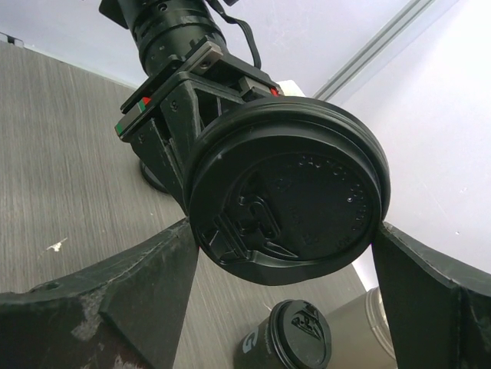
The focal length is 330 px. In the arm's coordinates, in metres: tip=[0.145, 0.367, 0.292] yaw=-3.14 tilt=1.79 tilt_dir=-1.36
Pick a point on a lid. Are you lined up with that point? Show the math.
Lid: pixel (303, 327)
Going straight down, the gripper lands at: (284, 228)
Offset right in the image: about 0.178 m
Offset up in the image: about 0.118 m (as if seen from straight overhead; perspective puts the point's pixel below the landing spot)
Image right, in the arm's axes = (cos(yaw), sin(yaw)) = (cos(-3.14), sin(-3.14)) = (-1.000, -0.002)
Image up, in the arm's axes = (-sin(yaw), cos(yaw)) = (0.002, -1.000)
Move = offset right * image right + offset up * image up = 0.178 * (-1.000, -0.002) + 0.118 * (0.002, -1.000) = (-0.178, -0.118) m
Target = tip + move = (0.145, 0.367) + (-0.178, -0.118) = (-0.033, 0.249) m
Distance to move = sqrt((-0.178)^2 + (-0.118)^2) = 0.214 m
Lined up (within 0.02 m)? 0.214 >= 0.02, so no
